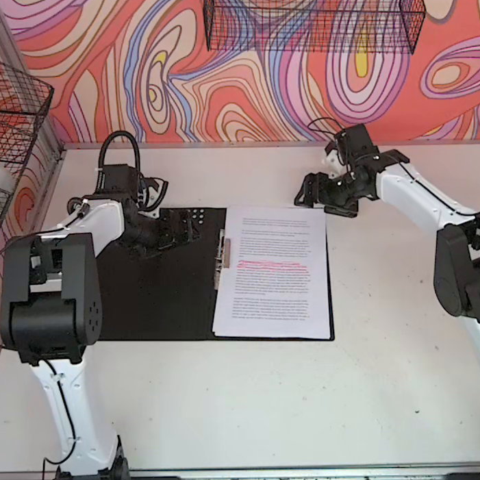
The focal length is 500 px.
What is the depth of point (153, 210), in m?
0.921
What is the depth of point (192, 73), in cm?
112.1
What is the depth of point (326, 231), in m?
1.069
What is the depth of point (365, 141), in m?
0.906
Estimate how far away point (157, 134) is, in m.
1.252
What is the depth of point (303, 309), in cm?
95.1
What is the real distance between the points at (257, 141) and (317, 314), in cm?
51.1
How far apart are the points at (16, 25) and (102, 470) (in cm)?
84.5
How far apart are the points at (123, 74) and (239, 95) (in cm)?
26.3
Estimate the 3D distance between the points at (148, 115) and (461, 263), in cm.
82.6
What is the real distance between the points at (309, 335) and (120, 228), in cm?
40.3
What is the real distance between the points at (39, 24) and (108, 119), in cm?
26.8
